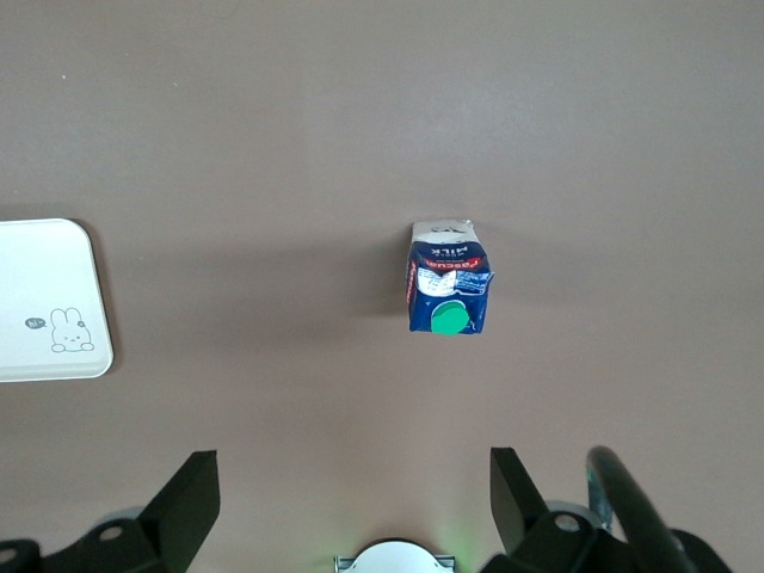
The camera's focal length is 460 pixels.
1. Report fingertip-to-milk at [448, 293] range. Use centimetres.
25.0
